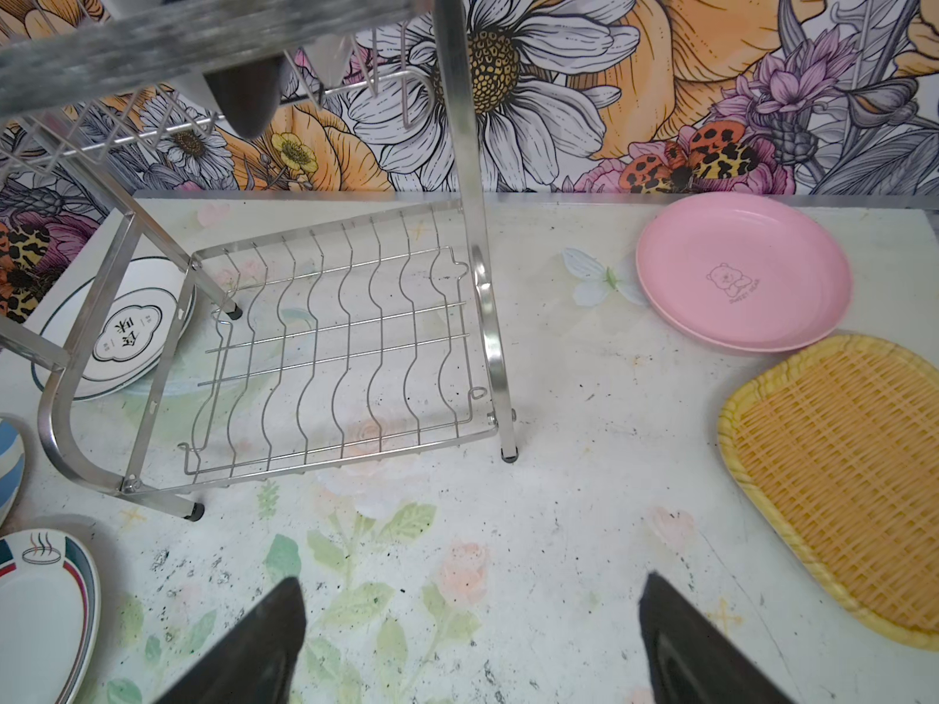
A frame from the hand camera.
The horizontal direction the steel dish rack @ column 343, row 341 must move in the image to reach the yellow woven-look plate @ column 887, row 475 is right.
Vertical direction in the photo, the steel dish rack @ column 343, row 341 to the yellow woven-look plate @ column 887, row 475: down.
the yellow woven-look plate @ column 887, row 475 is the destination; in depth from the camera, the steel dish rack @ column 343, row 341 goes closer
